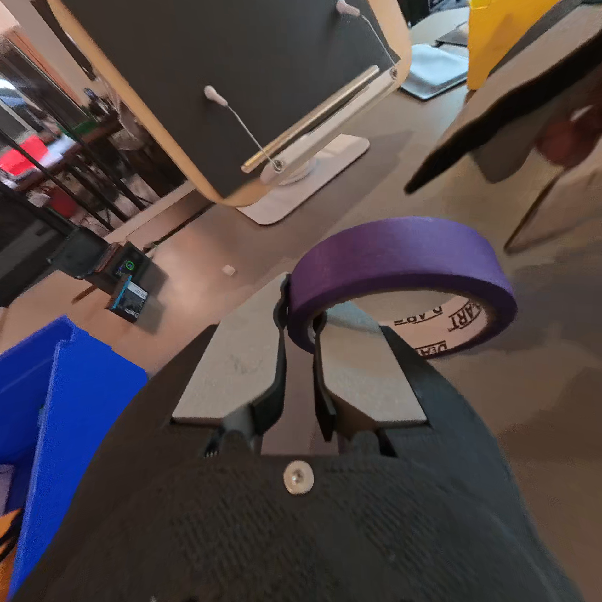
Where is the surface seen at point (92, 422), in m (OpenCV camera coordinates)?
(-0.151, 0.088, 0.185)

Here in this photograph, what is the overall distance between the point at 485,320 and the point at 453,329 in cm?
2.5

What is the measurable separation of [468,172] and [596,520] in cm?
31.7

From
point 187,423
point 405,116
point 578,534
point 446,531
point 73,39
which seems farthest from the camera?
point 405,116

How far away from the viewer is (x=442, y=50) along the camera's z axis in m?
0.51

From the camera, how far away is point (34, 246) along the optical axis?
46.96 inches

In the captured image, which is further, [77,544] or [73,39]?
[73,39]

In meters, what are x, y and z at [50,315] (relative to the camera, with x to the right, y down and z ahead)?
(-0.434, 0.025, 0.441)

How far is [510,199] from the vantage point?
0.845 ft

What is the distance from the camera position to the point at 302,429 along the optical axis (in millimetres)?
202

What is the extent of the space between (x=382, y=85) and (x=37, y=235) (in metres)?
1.61

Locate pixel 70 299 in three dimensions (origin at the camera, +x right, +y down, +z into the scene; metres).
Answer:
(-0.406, -0.003, 0.449)

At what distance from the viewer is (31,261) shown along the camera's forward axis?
1.20 metres

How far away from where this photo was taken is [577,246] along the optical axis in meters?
0.21

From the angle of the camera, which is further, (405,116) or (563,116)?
(405,116)

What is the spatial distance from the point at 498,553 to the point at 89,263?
0.50 m

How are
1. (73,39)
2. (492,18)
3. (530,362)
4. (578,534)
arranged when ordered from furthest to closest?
(492,18), (73,39), (530,362), (578,534)

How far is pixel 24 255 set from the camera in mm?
1174

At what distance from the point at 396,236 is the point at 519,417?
163 mm

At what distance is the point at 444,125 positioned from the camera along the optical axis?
367 millimetres

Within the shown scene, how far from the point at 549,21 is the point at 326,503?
22.2cm

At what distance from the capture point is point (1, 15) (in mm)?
2733

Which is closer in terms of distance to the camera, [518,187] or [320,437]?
[320,437]
